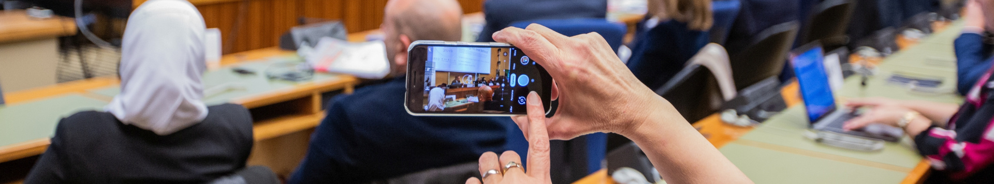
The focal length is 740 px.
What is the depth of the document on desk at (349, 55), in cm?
328.7
